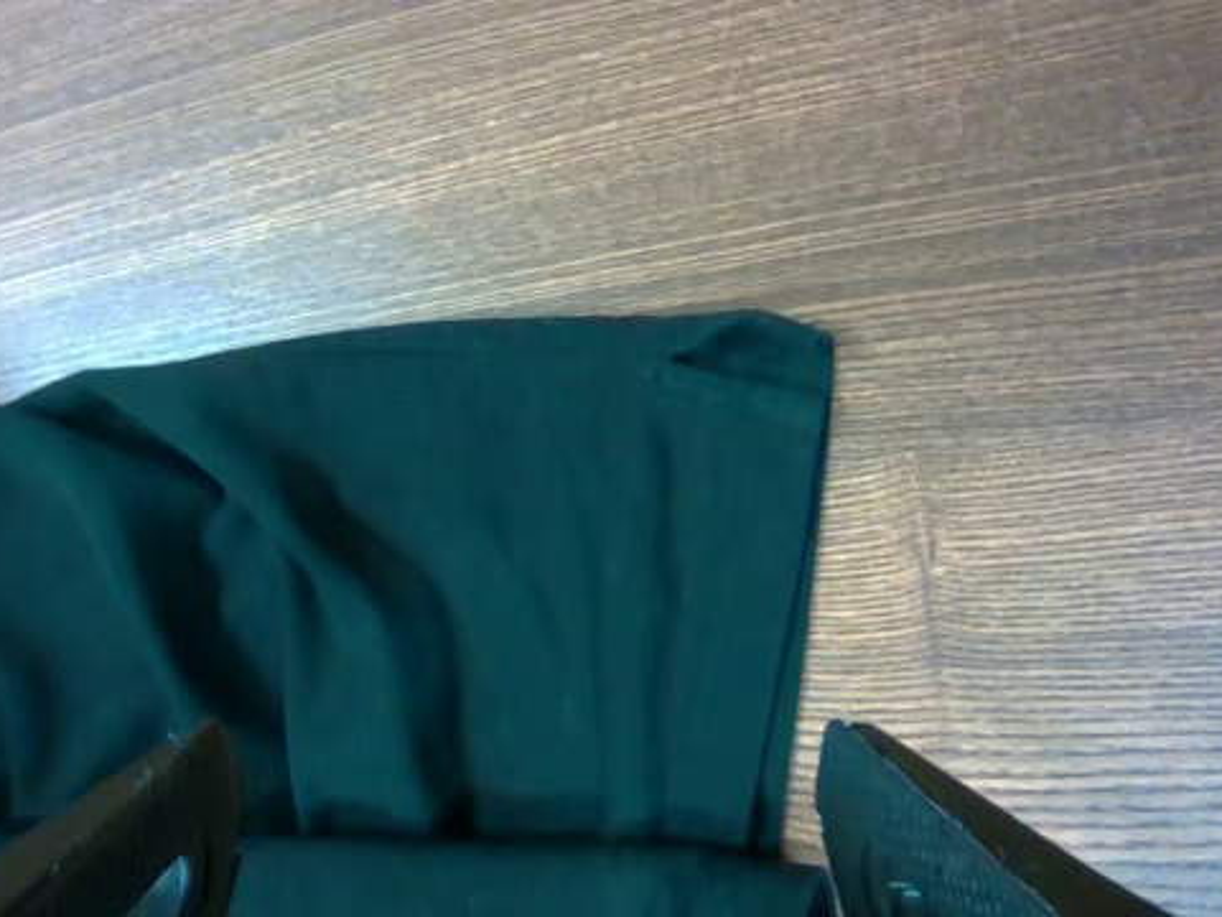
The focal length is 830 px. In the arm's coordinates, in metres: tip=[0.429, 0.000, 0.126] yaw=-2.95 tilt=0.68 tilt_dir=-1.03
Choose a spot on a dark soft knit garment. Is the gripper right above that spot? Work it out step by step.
Dark soft knit garment: pixel (421, 546)
Where the gripper would land: (683, 683)
Error right in the image ≈ -0.079 m
Error up in the image ≈ 0.039 m
Image right, in the arm's axes = (cos(yaw), sin(yaw)) = (cos(-2.95), sin(-2.95)) = (-0.982, -0.190)
Image up, in the arm's axes = (-sin(yaw), cos(yaw)) = (0.190, -0.982)
Move = error right × image right + error up × image up = -0.079 × (-0.982, -0.190) + 0.039 × (0.190, -0.982) = (0.085, -0.023) m
New position = tip + move = (0.429, 0.000) + (0.085, -0.023) = (0.514, -0.023) m
Distance to move = √(0.085² + (-0.023)²) = 0.088 m
Lined up (within 0.02 m)? 0.088 ≥ 0.02, so no
